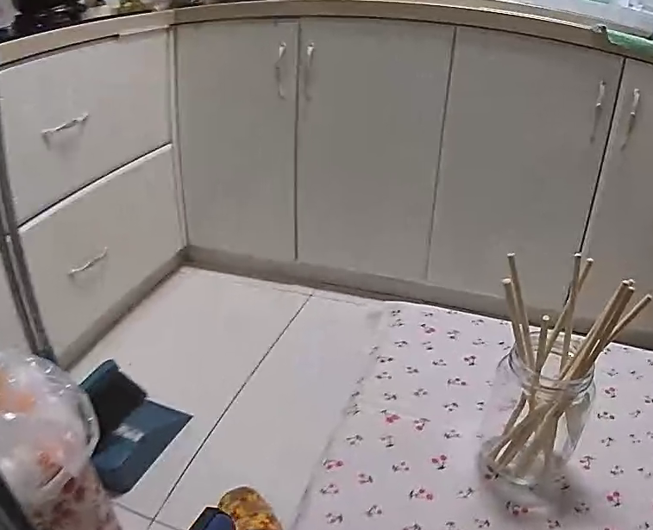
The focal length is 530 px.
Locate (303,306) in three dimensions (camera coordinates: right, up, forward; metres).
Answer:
(-0.063, -0.110, 1.450)

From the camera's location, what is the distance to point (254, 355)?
1274 mm

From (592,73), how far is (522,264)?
1.676 ft

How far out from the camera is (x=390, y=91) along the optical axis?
120.9cm

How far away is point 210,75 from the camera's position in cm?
135.1

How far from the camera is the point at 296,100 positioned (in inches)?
51.18

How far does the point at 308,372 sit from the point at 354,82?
2.264 feet

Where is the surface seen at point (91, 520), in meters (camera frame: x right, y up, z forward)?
(-0.389, -0.367, 0.706)

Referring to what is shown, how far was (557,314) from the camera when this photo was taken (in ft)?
4.25

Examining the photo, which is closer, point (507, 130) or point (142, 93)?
point (507, 130)

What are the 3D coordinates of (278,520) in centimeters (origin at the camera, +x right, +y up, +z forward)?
(-9.2, -40.3, 79.1)

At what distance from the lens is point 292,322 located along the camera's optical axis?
1.39 m

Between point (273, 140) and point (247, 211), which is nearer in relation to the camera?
point (273, 140)

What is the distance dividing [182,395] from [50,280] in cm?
41.3

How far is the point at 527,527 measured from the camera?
0.36 m

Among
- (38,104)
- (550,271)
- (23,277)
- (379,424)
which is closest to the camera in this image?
(379,424)

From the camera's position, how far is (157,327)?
4.544 ft

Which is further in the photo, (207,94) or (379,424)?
(207,94)

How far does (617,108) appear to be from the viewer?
1010 millimetres

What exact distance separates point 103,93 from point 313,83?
20.09 inches

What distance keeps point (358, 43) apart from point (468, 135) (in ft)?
1.12

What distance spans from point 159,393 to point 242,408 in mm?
213

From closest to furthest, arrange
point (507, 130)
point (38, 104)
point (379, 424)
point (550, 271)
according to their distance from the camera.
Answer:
point (379, 424), point (38, 104), point (507, 130), point (550, 271)
